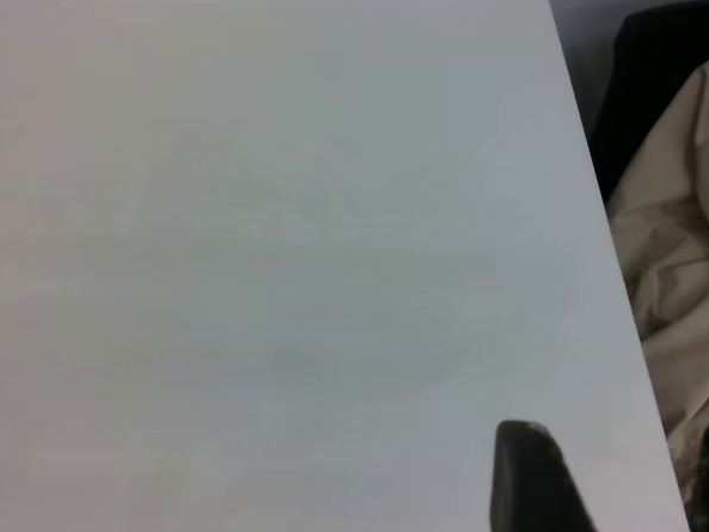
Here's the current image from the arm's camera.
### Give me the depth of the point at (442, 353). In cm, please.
47.7cm

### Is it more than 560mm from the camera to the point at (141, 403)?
Nope

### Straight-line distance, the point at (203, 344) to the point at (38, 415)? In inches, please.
4.1in

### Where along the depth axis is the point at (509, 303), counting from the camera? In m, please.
0.502m

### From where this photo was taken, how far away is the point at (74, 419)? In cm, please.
43.1cm

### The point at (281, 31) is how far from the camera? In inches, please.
24.2in

